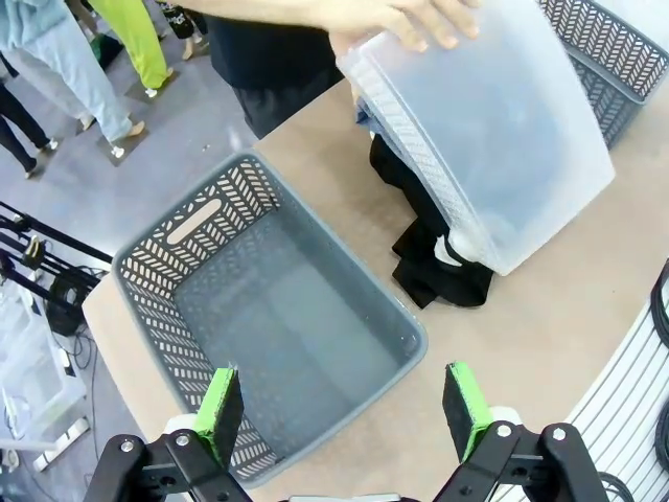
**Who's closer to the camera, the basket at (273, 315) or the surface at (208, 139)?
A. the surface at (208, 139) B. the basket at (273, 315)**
B.

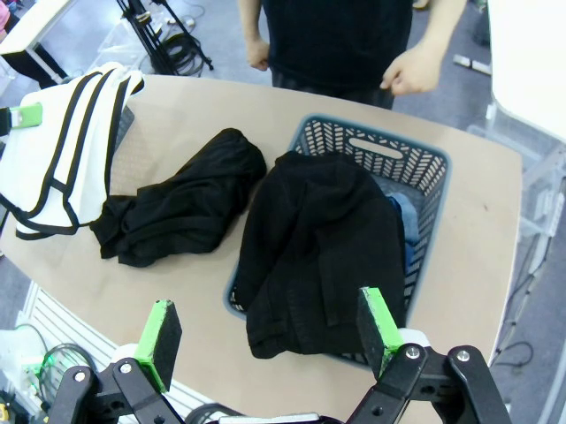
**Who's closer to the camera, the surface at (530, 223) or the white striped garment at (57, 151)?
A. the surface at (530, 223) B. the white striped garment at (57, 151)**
B.

